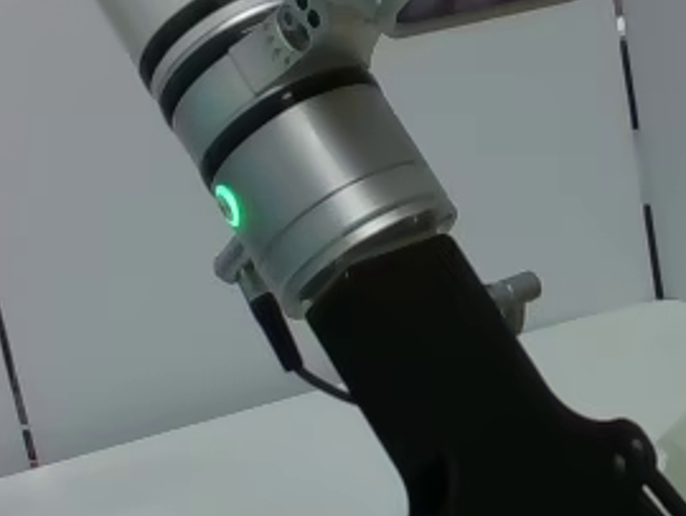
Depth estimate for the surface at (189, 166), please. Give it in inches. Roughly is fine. 36 inches.
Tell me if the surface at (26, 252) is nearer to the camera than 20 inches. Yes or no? No.
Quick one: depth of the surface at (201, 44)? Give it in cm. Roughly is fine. 43 centimeters.
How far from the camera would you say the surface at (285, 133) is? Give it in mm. 416 millimeters.
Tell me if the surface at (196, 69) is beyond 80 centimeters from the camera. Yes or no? No.
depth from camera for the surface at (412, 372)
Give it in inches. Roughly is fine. 16 inches.
